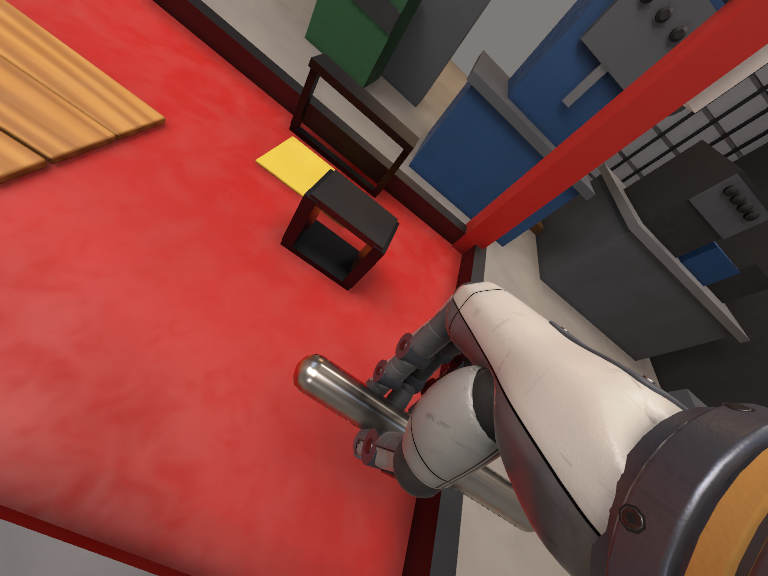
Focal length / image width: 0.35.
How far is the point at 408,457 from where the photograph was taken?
107 mm

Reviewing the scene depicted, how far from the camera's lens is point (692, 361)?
3034 millimetres

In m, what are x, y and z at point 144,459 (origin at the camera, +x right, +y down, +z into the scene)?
(-0.185, 0.132, 0.226)

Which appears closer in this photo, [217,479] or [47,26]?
[217,479]

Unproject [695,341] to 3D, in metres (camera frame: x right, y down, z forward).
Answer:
(2.883, 0.495, 2.714)

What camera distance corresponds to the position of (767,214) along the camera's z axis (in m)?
2.000

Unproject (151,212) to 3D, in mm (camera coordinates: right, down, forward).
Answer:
(-252, -82, 318)

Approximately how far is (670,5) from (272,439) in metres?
2.553

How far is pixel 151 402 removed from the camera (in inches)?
9.60

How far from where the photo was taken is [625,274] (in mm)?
2473

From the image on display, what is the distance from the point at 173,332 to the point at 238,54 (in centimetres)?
49.4

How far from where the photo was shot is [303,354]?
1.099ft

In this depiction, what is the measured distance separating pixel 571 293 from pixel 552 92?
1.703m

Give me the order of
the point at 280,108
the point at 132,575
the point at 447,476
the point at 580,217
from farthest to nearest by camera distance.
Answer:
1. the point at 580,217
2. the point at 280,108
3. the point at 132,575
4. the point at 447,476

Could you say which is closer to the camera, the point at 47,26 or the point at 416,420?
the point at 416,420

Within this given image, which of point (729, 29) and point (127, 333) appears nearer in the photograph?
point (127, 333)

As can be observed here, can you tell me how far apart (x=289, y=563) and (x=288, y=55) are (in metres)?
2.831

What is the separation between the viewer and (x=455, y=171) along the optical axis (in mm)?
2309

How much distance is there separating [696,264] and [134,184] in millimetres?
3533

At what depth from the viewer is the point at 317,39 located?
8.036 feet

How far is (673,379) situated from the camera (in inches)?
121.07

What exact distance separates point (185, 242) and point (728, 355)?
4.400m

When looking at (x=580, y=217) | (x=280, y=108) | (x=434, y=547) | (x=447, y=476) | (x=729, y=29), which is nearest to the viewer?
(x=447, y=476)
